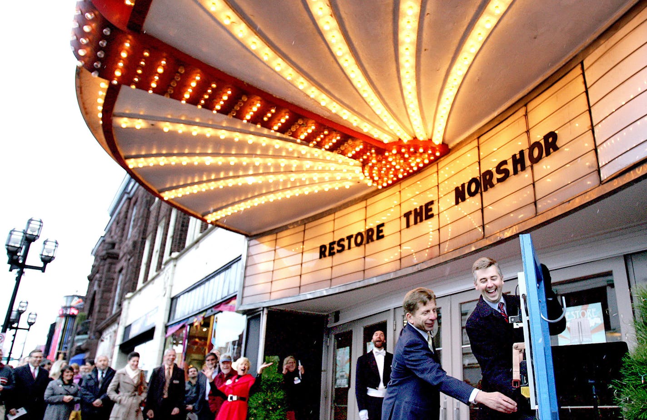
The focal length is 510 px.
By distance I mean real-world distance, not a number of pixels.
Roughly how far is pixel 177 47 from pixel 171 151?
2583 millimetres

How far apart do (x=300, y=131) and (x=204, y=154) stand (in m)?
1.87

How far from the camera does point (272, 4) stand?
16.4 ft

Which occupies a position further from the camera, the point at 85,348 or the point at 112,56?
the point at 85,348

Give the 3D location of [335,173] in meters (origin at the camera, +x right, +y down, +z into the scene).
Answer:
(0.21, -0.62, 8.69)

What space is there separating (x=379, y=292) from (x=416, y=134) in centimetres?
309

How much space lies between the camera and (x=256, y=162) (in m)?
8.42

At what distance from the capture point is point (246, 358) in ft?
26.9

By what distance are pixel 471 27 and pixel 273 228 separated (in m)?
7.09

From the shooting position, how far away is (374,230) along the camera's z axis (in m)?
8.94

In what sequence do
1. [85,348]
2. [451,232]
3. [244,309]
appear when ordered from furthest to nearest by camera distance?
1. [85,348]
2. [244,309]
3. [451,232]

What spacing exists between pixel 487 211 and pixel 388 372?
2.64m

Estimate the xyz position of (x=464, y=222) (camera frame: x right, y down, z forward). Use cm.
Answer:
(194, 18, 697)

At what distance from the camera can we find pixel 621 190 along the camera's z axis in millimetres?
4590

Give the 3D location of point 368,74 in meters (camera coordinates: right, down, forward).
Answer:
(0.53, -1.59, 5.96)

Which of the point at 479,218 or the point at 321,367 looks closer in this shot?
the point at 479,218

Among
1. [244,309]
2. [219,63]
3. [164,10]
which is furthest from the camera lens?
[244,309]

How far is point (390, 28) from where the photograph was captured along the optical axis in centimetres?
525

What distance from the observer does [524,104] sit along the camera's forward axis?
6273 millimetres

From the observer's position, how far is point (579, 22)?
5.09 metres

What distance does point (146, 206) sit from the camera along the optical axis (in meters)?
30.9

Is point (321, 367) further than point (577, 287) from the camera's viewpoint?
Yes

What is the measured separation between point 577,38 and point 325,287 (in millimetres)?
6051
